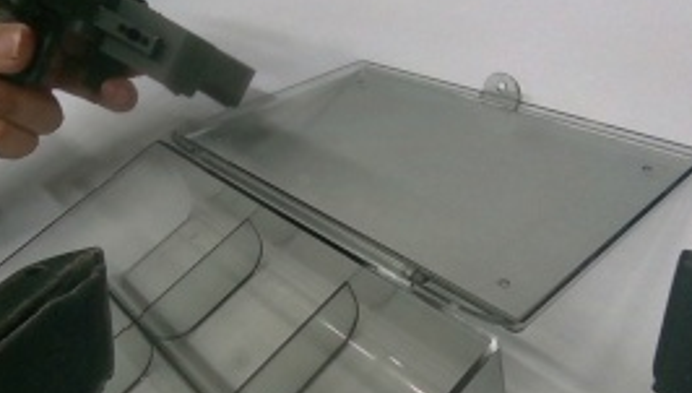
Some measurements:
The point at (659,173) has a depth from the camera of 21.8 cm.
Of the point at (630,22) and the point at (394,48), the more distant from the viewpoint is the point at (394,48).
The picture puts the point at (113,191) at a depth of 24.2 cm.
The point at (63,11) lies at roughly 21.5 cm from the camera.
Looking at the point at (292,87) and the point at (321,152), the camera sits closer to the point at (321,152).
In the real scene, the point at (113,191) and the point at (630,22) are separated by 25.9 cm, point to point.
